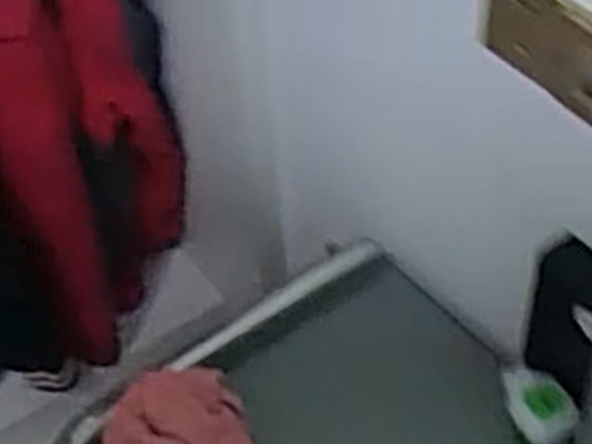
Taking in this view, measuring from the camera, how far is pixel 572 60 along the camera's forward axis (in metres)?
0.81

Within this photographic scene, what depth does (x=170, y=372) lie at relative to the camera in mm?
1076

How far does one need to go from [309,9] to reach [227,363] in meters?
0.39

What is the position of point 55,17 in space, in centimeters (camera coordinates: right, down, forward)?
(-25.8, -22.1, 124.6)

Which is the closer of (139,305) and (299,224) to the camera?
(299,224)

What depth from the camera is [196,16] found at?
1328 mm

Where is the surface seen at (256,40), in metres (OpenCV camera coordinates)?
(-0.045, -0.210, 1.307)

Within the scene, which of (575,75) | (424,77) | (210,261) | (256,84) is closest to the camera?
(575,75)

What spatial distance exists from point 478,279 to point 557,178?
0.697ft

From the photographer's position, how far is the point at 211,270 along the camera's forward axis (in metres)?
1.61

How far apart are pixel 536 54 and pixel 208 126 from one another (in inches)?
26.27

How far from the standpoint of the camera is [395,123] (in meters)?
1.30

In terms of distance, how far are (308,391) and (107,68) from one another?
1.476 ft

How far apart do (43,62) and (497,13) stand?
1.970ft

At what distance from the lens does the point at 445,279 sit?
4.704ft

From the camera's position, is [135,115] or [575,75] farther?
[135,115]

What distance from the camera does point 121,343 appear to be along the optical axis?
164.0cm

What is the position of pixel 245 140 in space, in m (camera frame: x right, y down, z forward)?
(-0.063, -0.104, 1.433)

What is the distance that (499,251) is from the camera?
4.488ft

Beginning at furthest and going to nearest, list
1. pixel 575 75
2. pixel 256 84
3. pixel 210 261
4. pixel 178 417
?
pixel 210 261
pixel 256 84
pixel 178 417
pixel 575 75

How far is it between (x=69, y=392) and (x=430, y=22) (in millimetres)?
721

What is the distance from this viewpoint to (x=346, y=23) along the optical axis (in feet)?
3.98

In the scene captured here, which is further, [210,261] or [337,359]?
[210,261]
